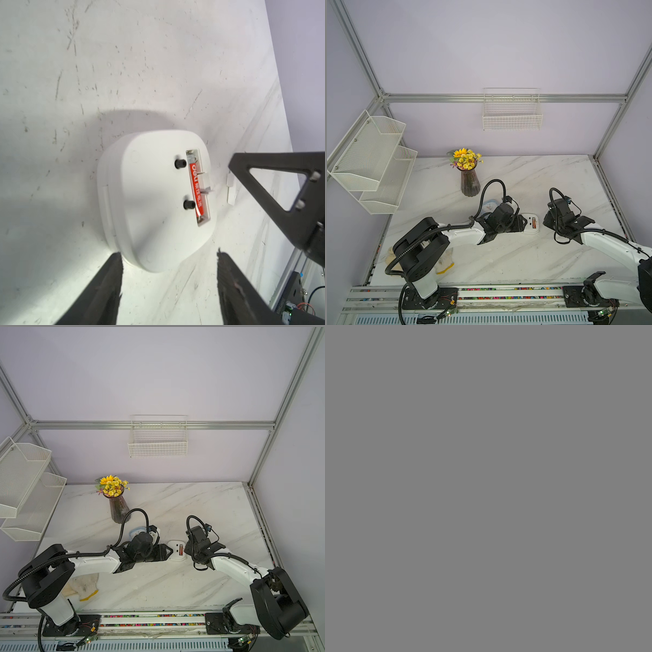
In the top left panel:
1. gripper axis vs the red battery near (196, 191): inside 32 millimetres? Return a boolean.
True
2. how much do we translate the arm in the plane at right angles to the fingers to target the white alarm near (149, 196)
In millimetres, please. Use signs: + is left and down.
(14, -16)
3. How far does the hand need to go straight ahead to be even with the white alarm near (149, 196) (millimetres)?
32
